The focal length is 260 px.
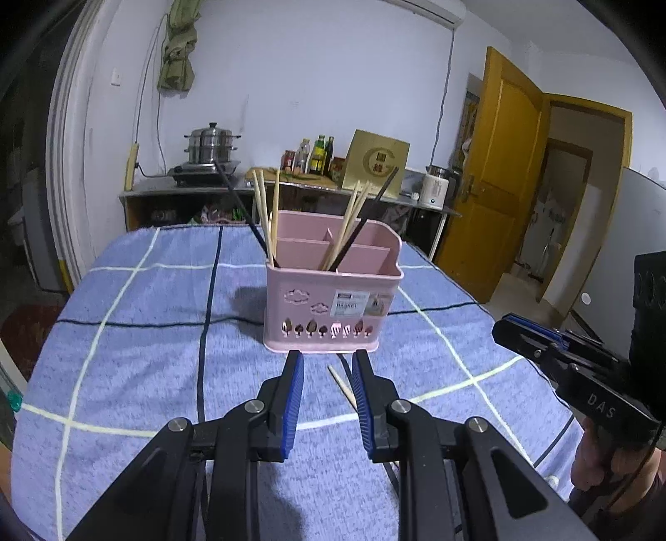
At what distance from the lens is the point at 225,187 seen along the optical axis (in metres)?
1.02

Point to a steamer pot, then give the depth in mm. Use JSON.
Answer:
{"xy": [212, 144], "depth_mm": 1017}

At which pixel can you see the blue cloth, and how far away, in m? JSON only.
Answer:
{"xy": [145, 333], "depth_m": 0.259}

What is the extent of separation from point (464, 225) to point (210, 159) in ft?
5.06

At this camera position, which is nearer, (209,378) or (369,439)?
(369,439)

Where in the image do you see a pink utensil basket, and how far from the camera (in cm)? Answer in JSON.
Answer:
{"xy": [329, 308], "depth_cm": 27.3}

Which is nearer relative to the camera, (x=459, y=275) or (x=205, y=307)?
(x=205, y=307)

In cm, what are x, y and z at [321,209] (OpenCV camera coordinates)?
(-5.2, -50.4, 151.7)

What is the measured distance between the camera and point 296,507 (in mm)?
149

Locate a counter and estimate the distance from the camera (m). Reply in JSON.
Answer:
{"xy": [174, 191], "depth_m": 0.952}

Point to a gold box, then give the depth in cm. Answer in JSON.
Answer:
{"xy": [377, 162], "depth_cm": 110.8}

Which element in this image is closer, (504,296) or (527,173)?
(527,173)

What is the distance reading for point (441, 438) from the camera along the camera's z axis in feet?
0.20

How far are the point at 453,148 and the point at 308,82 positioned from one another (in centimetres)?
113.5

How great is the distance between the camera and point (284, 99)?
1205mm

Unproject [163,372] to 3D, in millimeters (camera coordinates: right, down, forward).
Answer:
(-178, 87, 222)

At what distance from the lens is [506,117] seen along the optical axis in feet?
3.48

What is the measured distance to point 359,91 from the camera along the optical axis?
48.64 inches

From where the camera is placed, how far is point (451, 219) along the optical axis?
4.667 feet

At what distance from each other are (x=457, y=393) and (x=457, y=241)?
148.5cm

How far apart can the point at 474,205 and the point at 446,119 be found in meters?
0.68

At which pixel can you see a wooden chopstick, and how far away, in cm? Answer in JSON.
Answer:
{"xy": [342, 386], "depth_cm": 26.4}

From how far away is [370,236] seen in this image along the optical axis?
0.33 m
